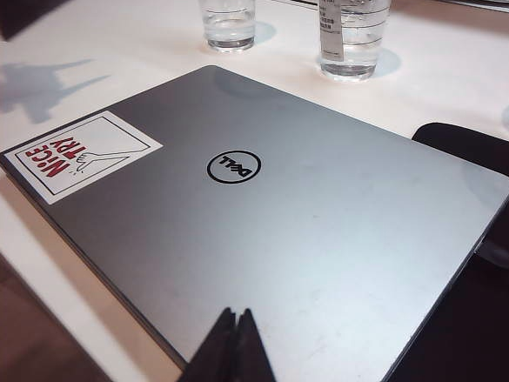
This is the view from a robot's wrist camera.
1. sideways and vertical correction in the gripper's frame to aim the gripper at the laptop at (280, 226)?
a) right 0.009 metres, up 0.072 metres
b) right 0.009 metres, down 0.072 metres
b
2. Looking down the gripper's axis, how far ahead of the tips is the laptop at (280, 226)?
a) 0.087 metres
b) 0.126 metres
b
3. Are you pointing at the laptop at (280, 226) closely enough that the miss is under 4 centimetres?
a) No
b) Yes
a
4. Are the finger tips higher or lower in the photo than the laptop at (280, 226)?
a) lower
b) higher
a
